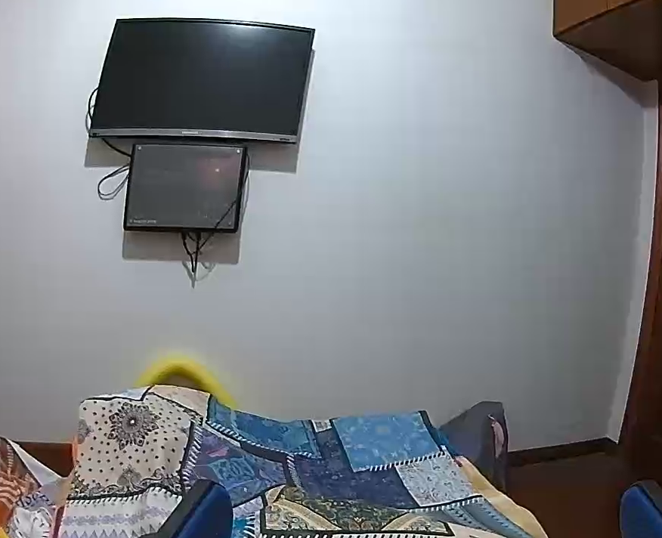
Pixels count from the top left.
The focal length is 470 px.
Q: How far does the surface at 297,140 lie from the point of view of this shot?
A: About 153.3cm.
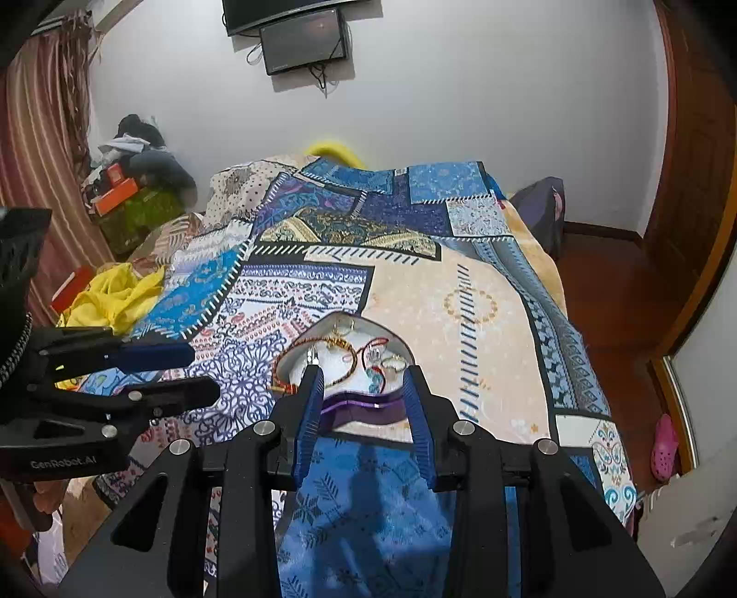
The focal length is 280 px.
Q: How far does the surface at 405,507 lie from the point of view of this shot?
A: About 13.0cm.
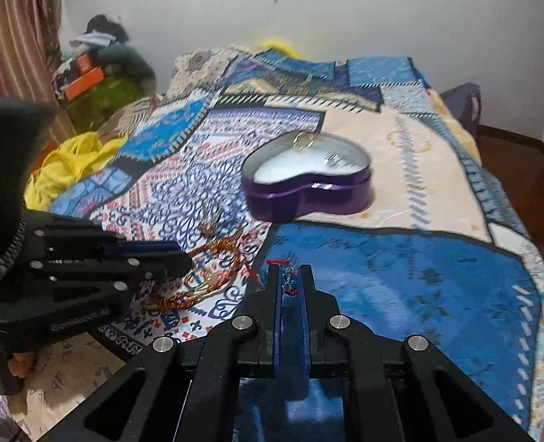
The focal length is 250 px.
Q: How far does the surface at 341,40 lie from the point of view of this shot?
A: About 108.0cm.
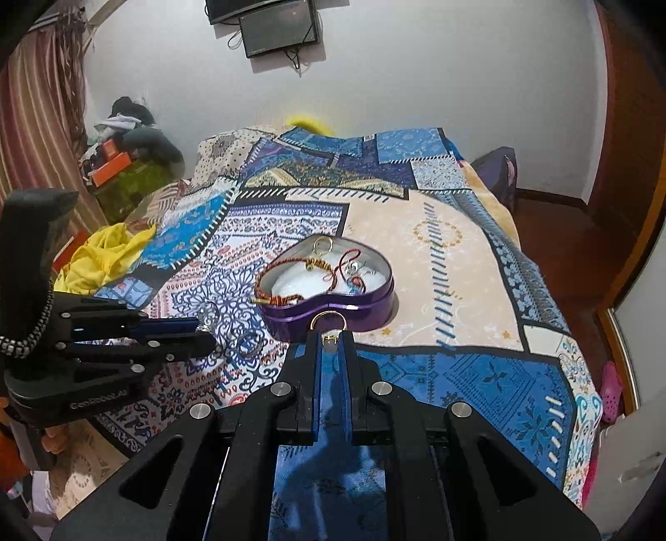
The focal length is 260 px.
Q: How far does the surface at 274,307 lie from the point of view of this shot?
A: About 16.4cm.
